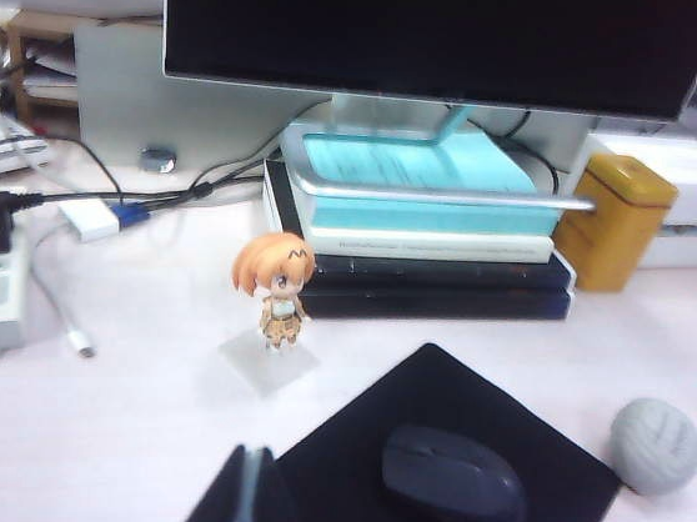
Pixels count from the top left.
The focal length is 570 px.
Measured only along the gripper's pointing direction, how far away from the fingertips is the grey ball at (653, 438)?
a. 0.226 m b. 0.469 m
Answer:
a
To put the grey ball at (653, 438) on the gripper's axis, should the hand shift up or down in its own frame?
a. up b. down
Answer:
b
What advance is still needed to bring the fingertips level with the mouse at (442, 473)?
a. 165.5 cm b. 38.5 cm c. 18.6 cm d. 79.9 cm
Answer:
c
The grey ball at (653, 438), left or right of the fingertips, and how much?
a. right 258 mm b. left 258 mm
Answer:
a
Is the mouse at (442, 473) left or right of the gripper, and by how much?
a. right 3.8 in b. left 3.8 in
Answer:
a
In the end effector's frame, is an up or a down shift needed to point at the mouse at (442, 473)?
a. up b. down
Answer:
b
